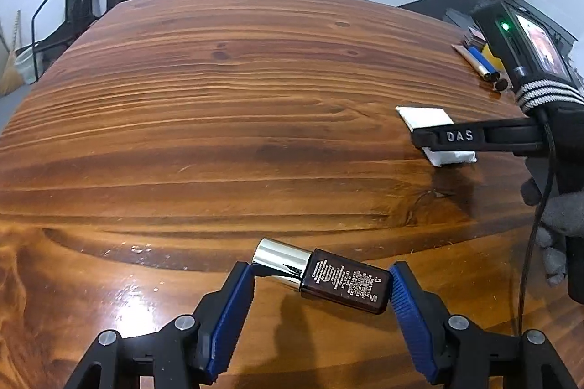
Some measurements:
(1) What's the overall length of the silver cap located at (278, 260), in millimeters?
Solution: 23 mm.
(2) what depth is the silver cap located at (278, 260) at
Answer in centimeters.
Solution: 11.4 cm.
